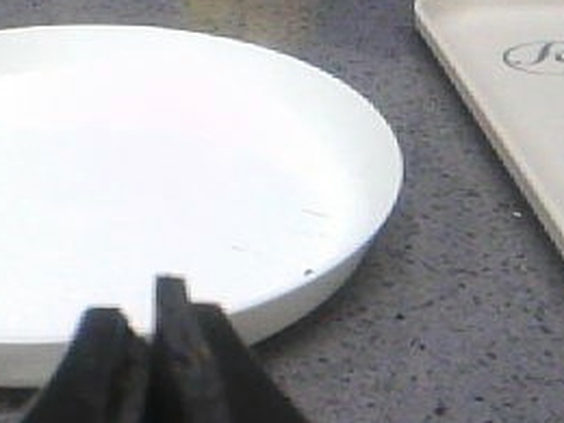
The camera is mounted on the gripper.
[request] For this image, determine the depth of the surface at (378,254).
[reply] Around 28.6 centimetres.
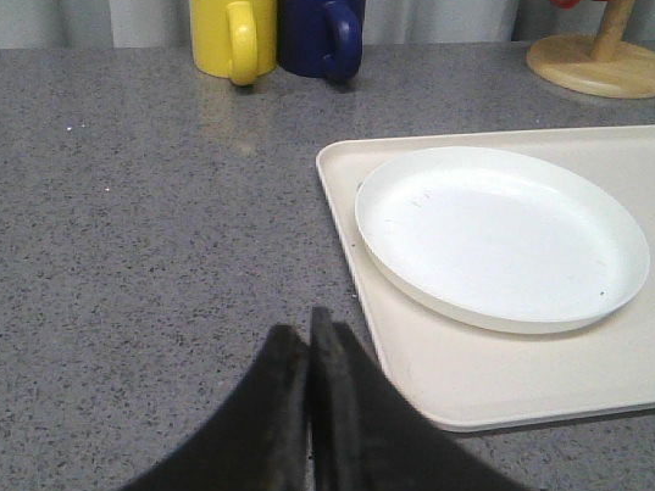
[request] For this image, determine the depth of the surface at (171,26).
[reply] Around 65.1 centimetres.
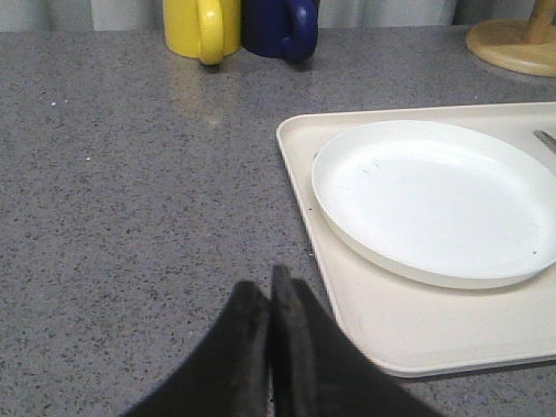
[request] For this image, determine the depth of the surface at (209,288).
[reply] Around 33.4 centimetres.
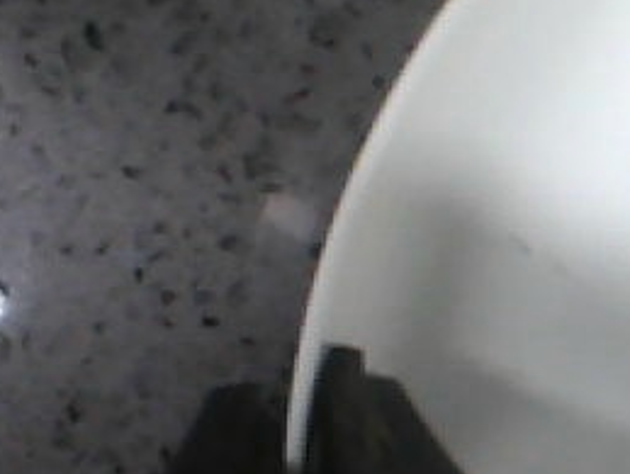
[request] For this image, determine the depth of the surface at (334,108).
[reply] Around 12.8 centimetres.
